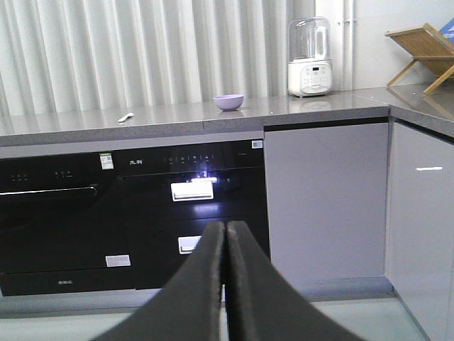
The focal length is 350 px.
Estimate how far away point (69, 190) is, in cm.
138.0
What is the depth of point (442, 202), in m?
1.04
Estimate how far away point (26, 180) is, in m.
1.39
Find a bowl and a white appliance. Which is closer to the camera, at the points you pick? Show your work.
Bowl: at (225, 102), depth ≈ 144.3 cm
White appliance: at (309, 74), depth ≈ 165.5 cm
Comparison: 144.3 < 165.5
Closer to the camera: bowl
